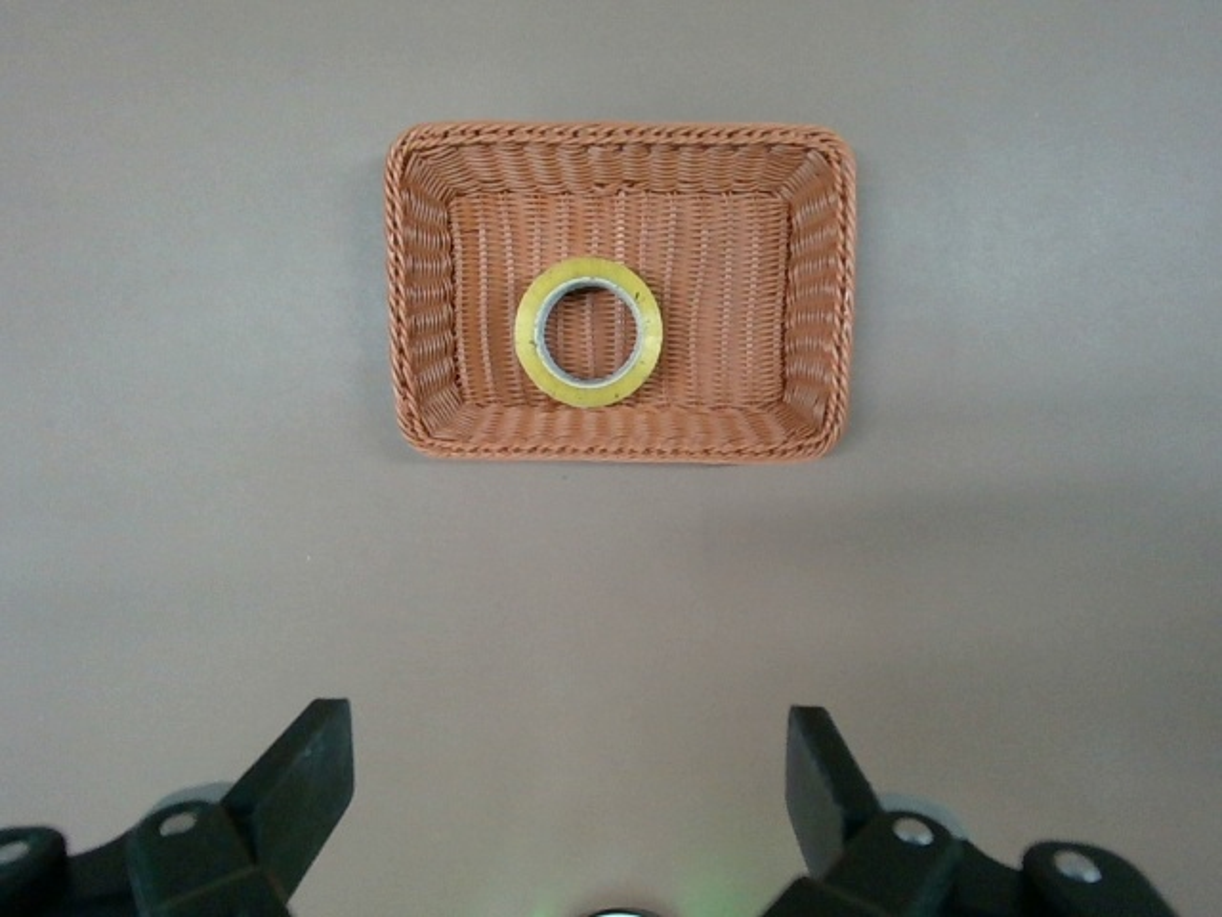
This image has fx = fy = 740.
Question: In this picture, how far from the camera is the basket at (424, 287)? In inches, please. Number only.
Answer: 22.8

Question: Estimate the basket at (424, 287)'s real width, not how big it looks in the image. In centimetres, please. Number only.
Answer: 24.4

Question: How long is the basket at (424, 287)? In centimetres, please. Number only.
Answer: 34.6

